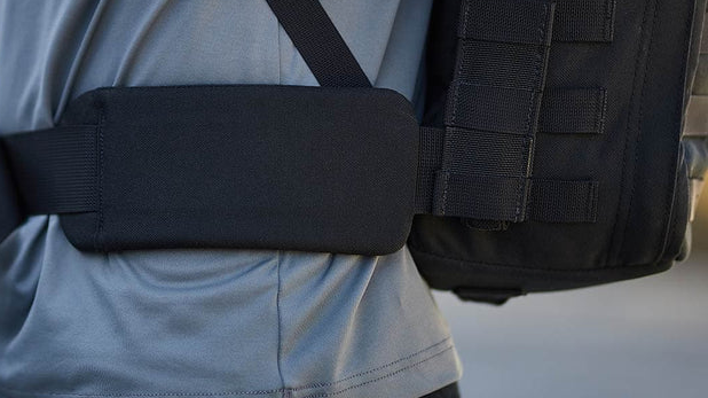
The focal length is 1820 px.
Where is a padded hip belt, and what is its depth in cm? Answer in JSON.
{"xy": [225, 168], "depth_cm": 105.5}
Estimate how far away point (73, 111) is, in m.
1.088
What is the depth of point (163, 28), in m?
1.071
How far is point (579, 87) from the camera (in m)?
1.092
